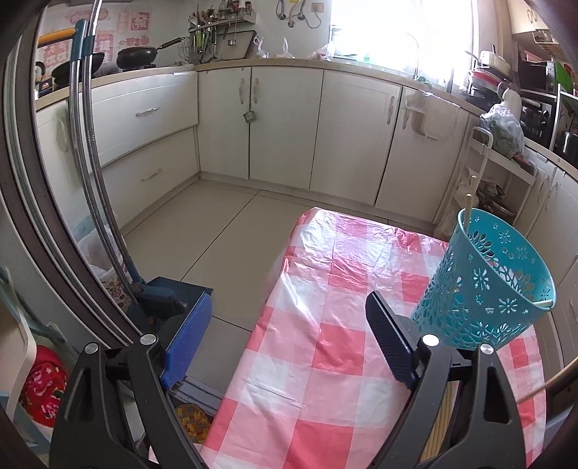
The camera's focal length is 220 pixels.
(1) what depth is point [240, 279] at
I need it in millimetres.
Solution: About 816 mm.
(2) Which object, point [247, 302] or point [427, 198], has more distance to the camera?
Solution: Point [427, 198].
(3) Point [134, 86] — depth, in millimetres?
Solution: About 606 mm.
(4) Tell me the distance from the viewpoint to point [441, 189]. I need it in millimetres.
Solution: About 936 mm.
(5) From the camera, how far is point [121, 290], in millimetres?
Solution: About 523 mm.
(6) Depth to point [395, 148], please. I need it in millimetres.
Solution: About 920 mm.
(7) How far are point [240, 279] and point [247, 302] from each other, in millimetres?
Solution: About 109 mm.
